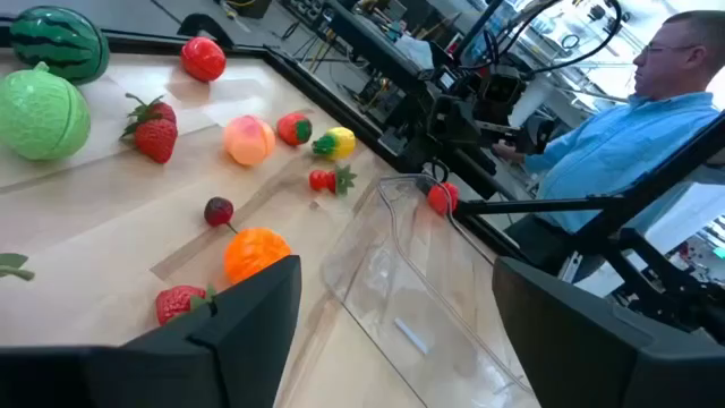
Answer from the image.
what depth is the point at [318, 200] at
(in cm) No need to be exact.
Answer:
37 cm
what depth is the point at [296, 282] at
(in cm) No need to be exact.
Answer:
10 cm
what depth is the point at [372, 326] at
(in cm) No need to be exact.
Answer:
29 cm
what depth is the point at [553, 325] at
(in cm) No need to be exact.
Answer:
8 cm
